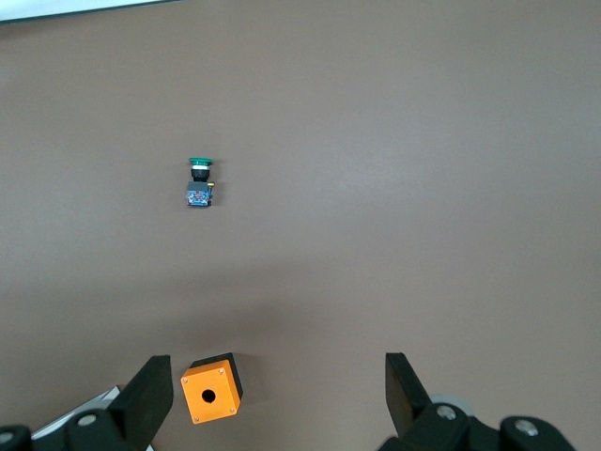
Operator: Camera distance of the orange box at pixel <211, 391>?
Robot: About 585 mm
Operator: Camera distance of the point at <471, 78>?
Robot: About 591 mm
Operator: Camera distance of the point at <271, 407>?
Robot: About 635 mm
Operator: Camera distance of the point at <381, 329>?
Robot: About 622 mm
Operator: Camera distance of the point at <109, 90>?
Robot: About 606 mm
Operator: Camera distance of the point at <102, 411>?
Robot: About 110 mm
